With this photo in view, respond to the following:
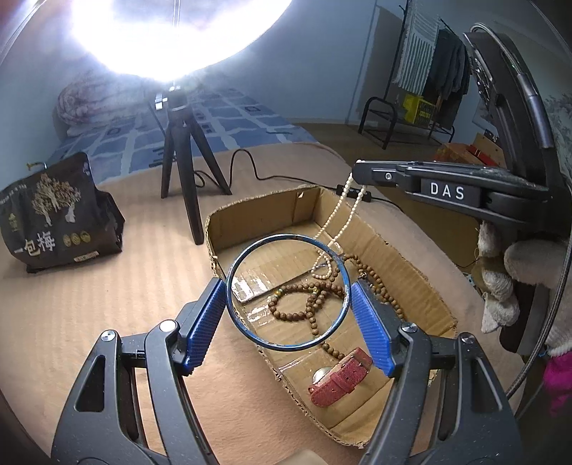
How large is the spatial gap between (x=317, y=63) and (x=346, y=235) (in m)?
1.702

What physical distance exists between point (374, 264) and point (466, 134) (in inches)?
120.73

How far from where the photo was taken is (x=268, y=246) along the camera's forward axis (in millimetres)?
281

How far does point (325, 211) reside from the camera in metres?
0.304

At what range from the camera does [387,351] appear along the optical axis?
0.065 metres

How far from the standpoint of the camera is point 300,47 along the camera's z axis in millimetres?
1231

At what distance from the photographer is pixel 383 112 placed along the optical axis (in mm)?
1612

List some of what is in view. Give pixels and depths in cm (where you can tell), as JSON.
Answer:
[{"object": "cardboard box", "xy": [425, 286], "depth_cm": 19.8}, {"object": "blue bangle", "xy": [287, 292]}]

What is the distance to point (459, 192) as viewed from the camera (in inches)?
2.93

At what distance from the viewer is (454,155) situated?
3.660 ft

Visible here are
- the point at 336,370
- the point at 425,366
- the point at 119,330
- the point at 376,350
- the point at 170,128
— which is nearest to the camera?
the point at 425,366

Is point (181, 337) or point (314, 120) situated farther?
point (314, 120)

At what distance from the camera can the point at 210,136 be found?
0.570 metres

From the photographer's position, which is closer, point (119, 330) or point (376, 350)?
point (376, 350)

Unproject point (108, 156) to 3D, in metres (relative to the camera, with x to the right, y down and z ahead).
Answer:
(-0.496, -0.194, 0.440)

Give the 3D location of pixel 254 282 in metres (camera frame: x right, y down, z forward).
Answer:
(-0.037, 0.063, 0.239)

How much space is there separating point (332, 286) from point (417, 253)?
0.181 m

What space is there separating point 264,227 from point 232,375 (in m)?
0.184
